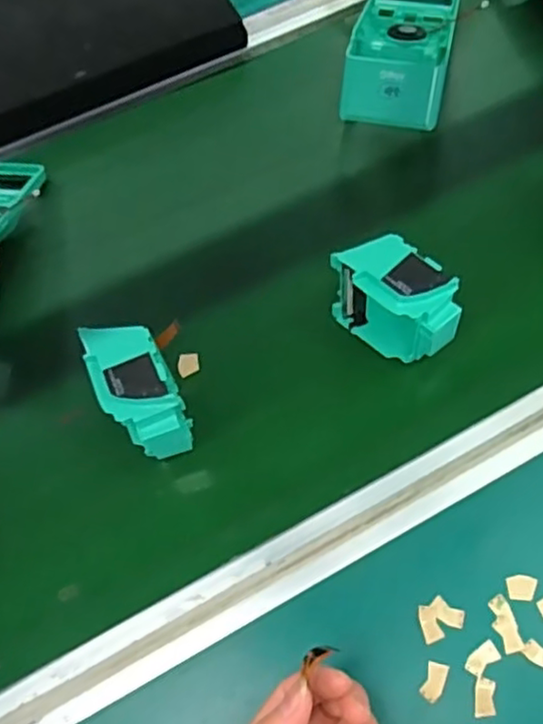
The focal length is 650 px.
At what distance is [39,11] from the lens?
0.623 meters

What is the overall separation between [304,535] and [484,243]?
0.861 feet

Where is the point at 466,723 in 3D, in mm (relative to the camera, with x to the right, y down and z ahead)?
(106, 198, 337)

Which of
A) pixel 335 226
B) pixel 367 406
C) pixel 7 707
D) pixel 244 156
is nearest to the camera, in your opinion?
pixel 7 707

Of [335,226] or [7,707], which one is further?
[335,226]

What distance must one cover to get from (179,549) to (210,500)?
0.036 metres

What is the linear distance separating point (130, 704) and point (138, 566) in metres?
0.079

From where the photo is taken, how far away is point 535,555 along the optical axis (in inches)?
14.75

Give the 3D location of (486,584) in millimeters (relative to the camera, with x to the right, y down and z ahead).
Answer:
(127, 132, 369)

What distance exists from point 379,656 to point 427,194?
348 millimetres

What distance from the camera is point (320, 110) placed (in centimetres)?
57.2

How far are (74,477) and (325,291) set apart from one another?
8.48 inches

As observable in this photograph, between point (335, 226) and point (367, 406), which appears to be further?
point (335, 226)

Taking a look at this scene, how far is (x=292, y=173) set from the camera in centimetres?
54.5

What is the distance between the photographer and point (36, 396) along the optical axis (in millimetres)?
461

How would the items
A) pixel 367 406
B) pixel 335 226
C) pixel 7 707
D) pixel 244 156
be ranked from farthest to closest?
pixel 244 156
pixel 335 226
pixel 367 406
pixel 7 707

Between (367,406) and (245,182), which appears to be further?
(245,182)

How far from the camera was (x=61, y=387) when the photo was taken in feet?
1.508

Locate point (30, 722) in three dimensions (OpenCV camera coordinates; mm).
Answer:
(-136, 203, 360)

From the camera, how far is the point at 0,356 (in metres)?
0.482

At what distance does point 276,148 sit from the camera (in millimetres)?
562

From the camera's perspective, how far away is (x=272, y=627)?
1.217ft
